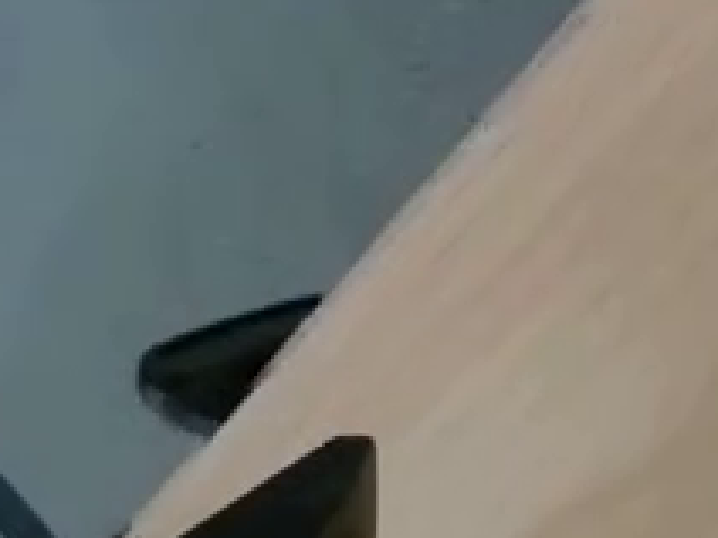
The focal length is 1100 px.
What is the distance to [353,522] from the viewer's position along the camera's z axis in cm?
9.3

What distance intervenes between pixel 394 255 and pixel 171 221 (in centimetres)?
116.2

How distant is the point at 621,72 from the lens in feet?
0.512

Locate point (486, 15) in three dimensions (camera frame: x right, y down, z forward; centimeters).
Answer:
(13.1, -25.5, 110.8)

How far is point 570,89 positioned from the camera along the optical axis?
0.160 m

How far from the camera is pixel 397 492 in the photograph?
0.182m

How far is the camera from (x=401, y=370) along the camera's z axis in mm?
179

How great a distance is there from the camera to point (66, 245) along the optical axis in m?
1.386

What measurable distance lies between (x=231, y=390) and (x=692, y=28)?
213 mm

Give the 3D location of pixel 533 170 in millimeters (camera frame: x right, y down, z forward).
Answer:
(27, -15, 164)

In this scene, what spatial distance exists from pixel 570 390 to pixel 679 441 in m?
0.018

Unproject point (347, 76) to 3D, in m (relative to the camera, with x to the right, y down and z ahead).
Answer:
(-0.008, -0.205, 1.188)

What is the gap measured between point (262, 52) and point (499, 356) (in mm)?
1092

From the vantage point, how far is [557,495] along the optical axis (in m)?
0.170

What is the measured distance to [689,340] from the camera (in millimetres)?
157

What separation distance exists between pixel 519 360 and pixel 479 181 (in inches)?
1.12

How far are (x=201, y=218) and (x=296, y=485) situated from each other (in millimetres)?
1217

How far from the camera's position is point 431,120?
115.2 cm
